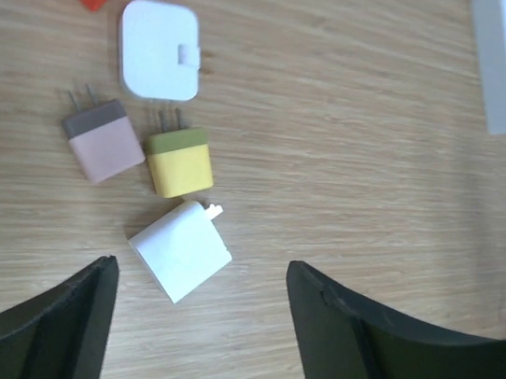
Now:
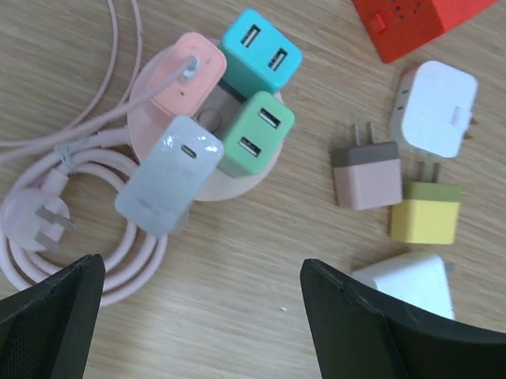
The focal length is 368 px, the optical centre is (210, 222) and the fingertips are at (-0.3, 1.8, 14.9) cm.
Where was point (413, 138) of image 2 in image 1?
[141, 89]
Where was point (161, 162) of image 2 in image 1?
out of view
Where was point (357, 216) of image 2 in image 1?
[113, 184]
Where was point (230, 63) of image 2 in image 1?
out of view
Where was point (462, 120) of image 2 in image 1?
[192, 58]
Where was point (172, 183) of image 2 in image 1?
out of view
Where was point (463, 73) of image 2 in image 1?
[176, 7]
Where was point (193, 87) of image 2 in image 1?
out of view
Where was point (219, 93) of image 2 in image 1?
out of view
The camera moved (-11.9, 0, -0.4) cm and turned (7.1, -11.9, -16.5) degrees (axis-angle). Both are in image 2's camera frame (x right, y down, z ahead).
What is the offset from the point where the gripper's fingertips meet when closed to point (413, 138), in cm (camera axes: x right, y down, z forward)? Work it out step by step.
Same point in image 1: (141, 89)
Lens distortion: small
With the camera's turn undone = (141, 89) rotated by (-7.1, 11.9, 16.5) degrees = (251, 136)
Parallax in x = 251 - 413 = -162 px
Pixels from centre = 251 - 210 = 41 px
Depth = (focal length * move right - pixels from centre * move ahead) / parallax = (368 * (-11.9) - 41 * (-0.4)) / (-162) = (-4379.2 - (-16.4)) / (-162) = -4362.8 / (-162) = 26.9 cm
Right of the camera: about 15.0 cm
Down from the camera: about -6.2 cm
Offset = (right, down, depth) - fingertips = (15.0, -6.2, 26.9) - (-0.3, 1.8, 14.9) = (15.3, -8.0, 12.0) cm
If I closed now, would that point be between the fingertips? no
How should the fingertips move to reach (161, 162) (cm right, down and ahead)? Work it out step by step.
Same point in image 1: out of view, so can't triangulate
Depth: about 16.8 cm
Right of the camera = (x - centre x) * depth / focal length = (161 - 210) * 16.8 / 368 = -2.2 cm
Down from the camera = (y - centre y) * depth / focal length = (162 - 222) * 16.8 / 368 = -2.7 cm
Offset = (right, down, depth) - fingertips = (-2.2, -2.7, 16.8) - (-0.3, 1.8, 14.9) = (-1.9, -4.5, 1.9) cm
If I closed now, would that point be between the fingertips? no
